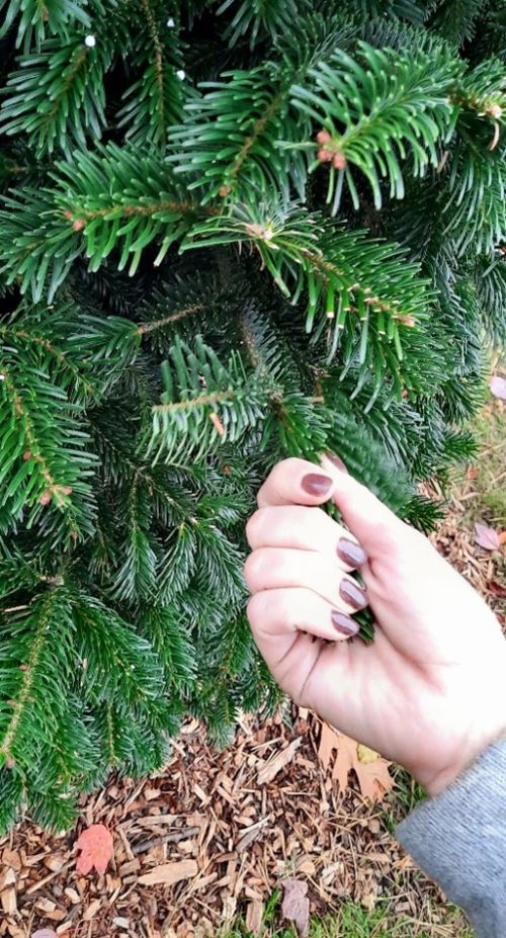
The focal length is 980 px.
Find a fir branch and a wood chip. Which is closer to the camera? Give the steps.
Fir branch: pixel (332, 279), depth ≈ 44.7 cm
Wood chip: pixel (170, 873), depth ≈ 94.8 cm
Comparison: 44.7 < 94.8
Answer: fir branch
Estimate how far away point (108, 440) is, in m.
0.600
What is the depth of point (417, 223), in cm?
54.9
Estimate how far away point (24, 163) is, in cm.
51.1
